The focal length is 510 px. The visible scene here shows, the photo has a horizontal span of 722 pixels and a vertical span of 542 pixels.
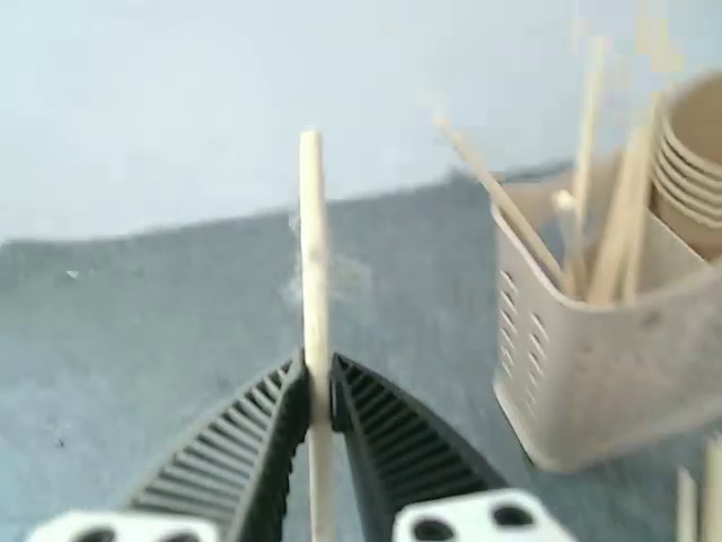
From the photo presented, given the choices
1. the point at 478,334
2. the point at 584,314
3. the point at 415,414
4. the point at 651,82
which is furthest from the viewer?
the point at 651,82

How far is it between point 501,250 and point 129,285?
36.7 cm

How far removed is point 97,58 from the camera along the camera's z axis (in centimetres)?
40.8

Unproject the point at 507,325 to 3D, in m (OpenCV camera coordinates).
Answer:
(0.078, 0.028, 0.270)

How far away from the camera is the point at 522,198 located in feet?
0.79

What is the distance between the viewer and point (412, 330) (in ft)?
1.24

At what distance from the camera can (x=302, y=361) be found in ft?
0.41

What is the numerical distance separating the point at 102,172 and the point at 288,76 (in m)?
0.21

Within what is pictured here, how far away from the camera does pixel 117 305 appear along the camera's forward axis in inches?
18.06

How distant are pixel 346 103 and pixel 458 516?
0.42 m

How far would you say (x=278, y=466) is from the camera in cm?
9.7

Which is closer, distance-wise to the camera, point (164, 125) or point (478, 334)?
point (478, 334)

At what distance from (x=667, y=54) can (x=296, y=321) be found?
1.238 ft

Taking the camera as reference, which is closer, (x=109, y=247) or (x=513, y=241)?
(x=513, y=241)

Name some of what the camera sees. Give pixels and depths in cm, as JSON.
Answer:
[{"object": "basket", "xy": [610, 339], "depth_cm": 22.3}, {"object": "cups", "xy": [690, 158], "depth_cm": 21.4}]

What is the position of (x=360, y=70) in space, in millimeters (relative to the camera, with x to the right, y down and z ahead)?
(1, -168, 423)

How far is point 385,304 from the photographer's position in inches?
15.68

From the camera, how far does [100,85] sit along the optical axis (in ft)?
1.40
